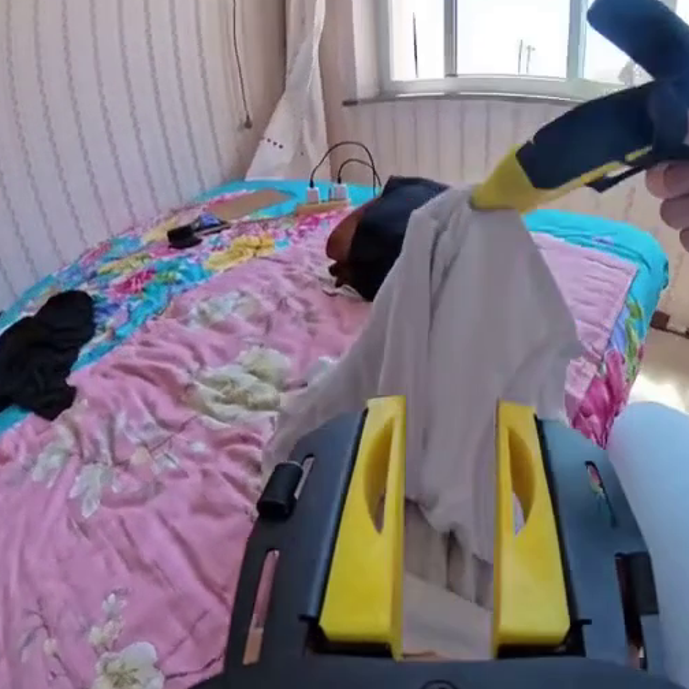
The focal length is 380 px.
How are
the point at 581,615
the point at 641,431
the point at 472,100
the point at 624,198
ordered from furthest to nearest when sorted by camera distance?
the point at 472,100 → the point at 624,198 → the point at 641,431 → the point at 581,615

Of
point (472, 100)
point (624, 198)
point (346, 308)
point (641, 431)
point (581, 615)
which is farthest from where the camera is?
point (472, 100)

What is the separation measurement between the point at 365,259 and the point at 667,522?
683mm

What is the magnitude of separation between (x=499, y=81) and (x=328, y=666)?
2269mm

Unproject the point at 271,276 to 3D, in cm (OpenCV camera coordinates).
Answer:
(-18.6, -16.9, 97.6)

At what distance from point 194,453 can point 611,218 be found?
184.7 centimetres

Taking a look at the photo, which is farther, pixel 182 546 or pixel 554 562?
pixel 182 546

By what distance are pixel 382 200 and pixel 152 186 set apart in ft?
5.420

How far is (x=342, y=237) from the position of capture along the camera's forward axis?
87.1cm

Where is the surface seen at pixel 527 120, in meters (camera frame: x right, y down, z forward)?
(0.769, -1.077, 1.508)

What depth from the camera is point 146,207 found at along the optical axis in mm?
1972

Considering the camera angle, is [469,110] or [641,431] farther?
[469,110]

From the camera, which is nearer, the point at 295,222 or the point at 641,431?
the point at 641,431

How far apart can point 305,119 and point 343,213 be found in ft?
4.030

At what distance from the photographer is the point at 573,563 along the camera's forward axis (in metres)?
0.057

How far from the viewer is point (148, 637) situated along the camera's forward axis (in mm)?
328

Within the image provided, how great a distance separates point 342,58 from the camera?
6.528ft

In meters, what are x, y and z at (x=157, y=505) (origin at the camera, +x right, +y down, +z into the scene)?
(-0.274, 0.210, 0.495)

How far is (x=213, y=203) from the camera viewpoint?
1851mm

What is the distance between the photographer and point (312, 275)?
0.931 m

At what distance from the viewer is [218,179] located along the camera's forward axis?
7.243 feet

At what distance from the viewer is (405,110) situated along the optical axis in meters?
1.921

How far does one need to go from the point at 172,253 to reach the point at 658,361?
202.6 cm
